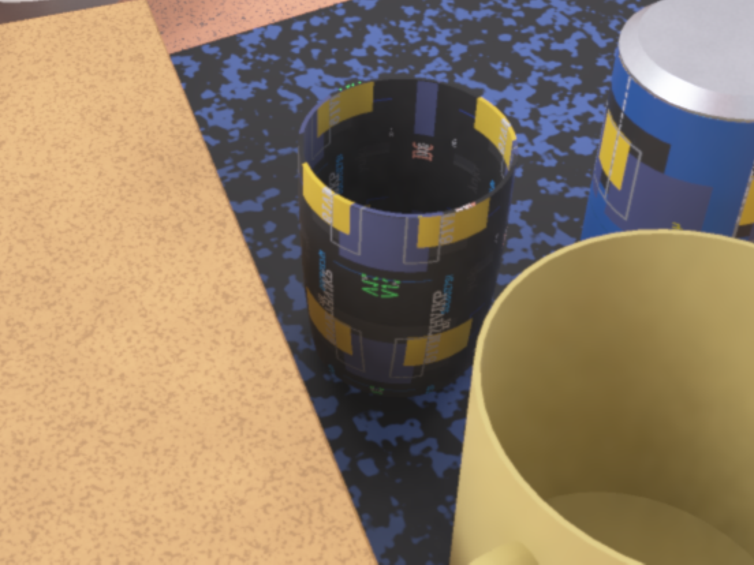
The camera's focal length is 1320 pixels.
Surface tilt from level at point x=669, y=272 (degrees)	90
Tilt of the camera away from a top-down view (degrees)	44
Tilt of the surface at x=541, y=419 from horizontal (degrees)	90
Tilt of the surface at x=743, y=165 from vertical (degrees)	0
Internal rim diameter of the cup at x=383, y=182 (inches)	2.4
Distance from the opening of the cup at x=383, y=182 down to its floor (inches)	3.0
